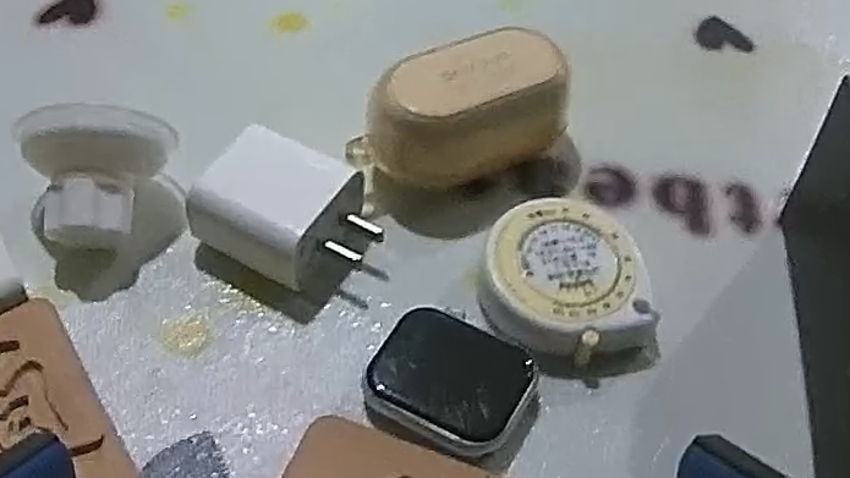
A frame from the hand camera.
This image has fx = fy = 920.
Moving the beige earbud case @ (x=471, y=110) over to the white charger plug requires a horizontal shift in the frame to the left.
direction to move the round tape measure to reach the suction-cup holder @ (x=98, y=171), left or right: left
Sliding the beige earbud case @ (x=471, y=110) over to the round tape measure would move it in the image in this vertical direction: down.
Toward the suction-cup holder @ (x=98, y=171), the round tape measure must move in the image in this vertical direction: up.
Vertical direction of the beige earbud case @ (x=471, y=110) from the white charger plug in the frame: up
